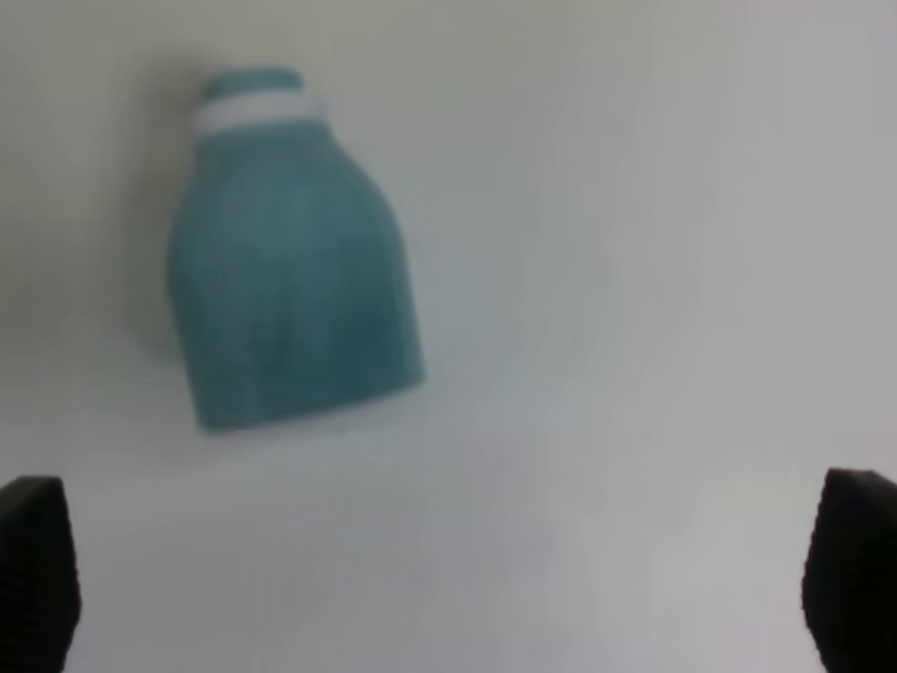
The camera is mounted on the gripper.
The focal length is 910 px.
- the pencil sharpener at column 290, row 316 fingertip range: 4.1 in
